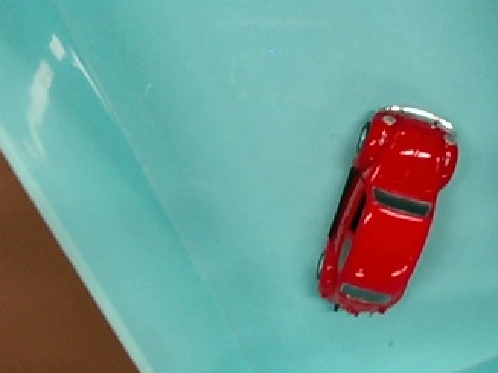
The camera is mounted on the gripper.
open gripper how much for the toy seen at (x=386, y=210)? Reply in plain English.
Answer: The breadth of the toy seen at (x=386, y=210) is about 4.7 centimetres.
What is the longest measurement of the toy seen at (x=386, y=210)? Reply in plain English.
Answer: Lengthwise, the toy seen at (x=386, y=210) comes in at around 10.8 centimetres.
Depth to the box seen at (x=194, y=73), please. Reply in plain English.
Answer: Measured from the camera, the box seen at (x=194, y=73) is 28.4 centimetres away.
